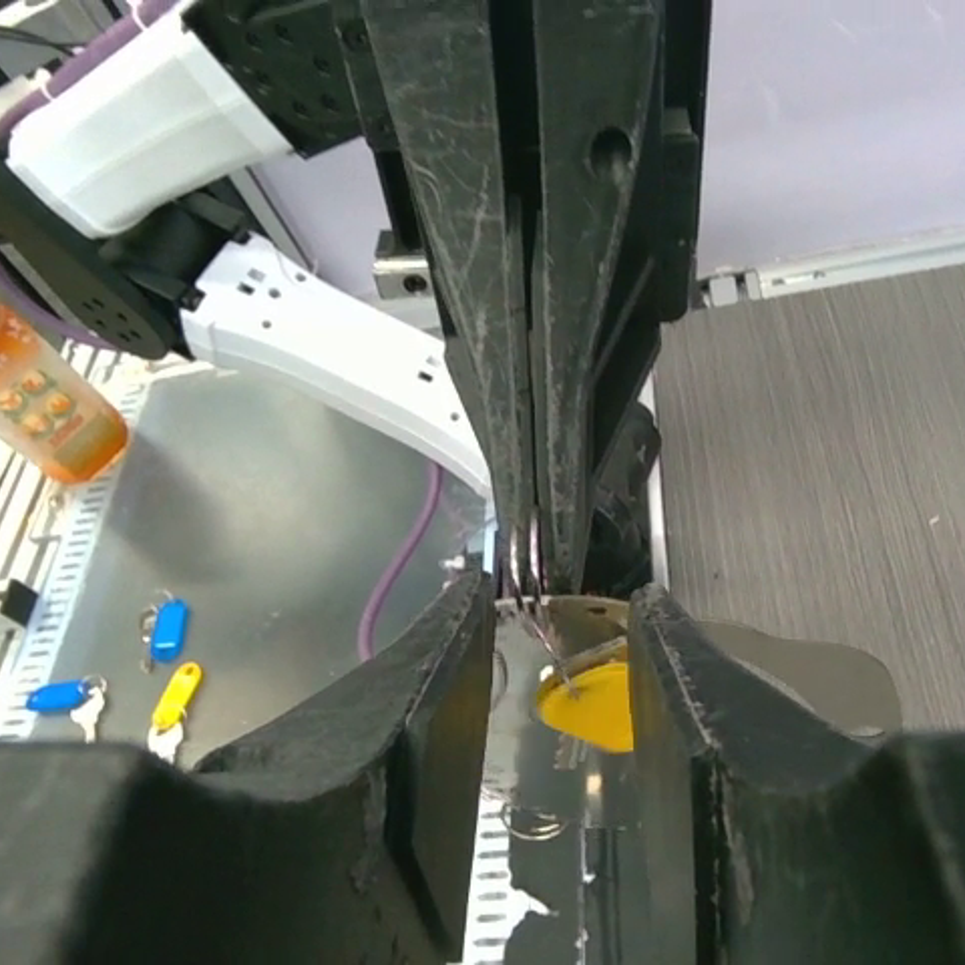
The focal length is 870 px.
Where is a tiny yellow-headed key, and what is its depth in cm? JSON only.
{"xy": [185, 682], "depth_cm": 59.9}
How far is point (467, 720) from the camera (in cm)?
10.9
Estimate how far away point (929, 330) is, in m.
0.625
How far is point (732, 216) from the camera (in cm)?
72.4
